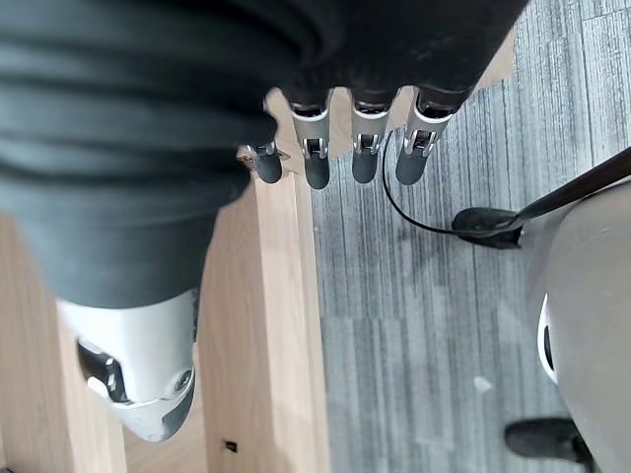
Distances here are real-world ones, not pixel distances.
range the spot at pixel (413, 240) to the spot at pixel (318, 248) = 219 millimetres
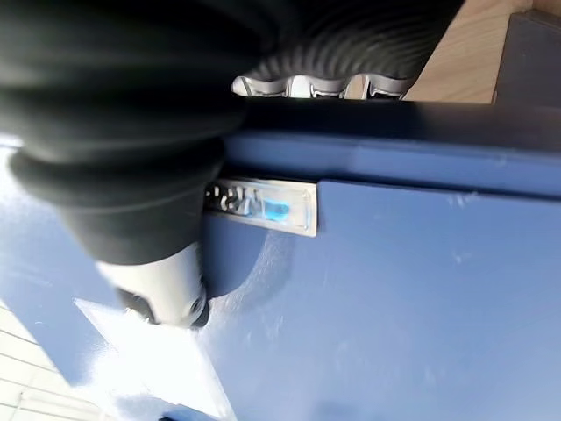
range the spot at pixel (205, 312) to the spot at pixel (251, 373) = 52 millimetres
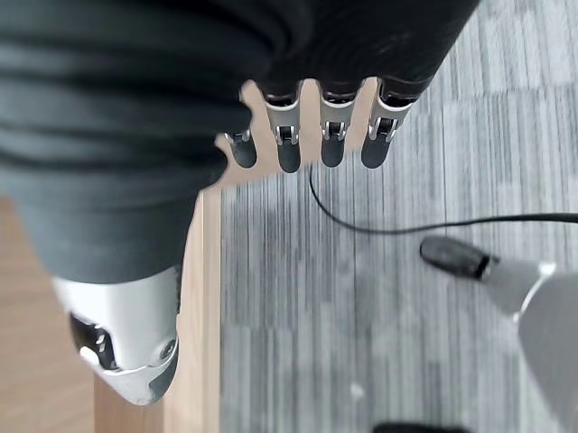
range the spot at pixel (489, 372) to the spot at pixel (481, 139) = 438 millimetres
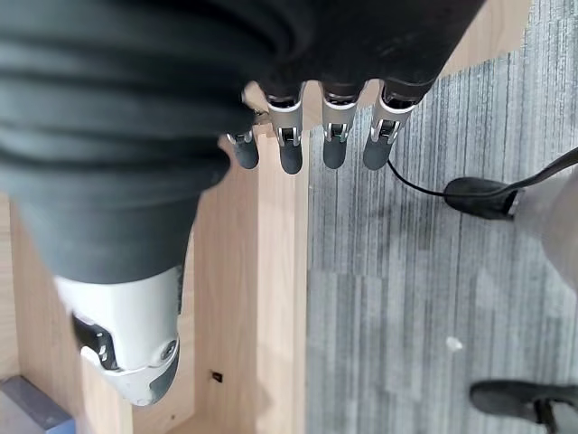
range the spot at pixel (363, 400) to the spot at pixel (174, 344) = 751 millimetres
